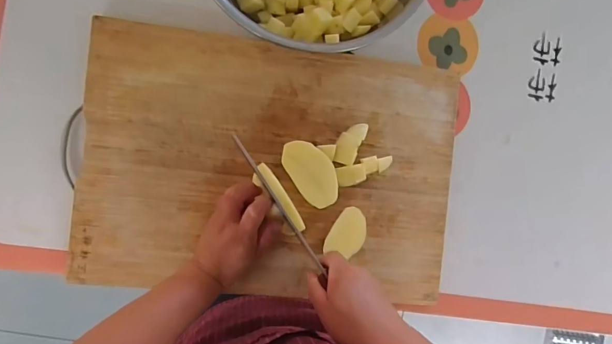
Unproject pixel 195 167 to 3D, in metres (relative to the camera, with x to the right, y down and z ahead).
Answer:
(-0.146, -0.006, 0.520)

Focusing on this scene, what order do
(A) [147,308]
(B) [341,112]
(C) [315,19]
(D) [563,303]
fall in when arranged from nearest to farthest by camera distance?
(A) [147,308]
(C) [315,19]
(B) [341,112]
(D) [563,303]

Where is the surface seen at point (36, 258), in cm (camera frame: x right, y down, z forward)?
(-36.6, 11.7, 53.6)

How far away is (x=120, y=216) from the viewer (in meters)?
0.51

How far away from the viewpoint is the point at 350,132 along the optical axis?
0.54 meters

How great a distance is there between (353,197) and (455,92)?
219mm

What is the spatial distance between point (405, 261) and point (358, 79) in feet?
0.88

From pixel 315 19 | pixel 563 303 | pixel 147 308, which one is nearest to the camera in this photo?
pixel 147 308

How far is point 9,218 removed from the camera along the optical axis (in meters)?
0.52

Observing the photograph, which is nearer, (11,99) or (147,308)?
(147,308)

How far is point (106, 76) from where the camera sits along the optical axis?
501 millimetres

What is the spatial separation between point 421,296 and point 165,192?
389 mm

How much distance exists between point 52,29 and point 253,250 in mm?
395

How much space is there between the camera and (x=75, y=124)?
1.673ft

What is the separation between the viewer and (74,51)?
0.53 metres

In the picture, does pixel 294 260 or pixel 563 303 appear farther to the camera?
pixel 563 303

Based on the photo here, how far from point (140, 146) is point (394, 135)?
0.34m

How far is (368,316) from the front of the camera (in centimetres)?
37.9

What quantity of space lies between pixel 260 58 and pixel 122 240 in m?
0.30

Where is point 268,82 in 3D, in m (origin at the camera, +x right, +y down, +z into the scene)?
(-0.051, -0.121, 0.532)

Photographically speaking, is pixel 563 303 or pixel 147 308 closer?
pixel 147 308

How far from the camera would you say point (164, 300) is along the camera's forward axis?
408mm

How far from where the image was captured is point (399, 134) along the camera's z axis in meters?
0.56
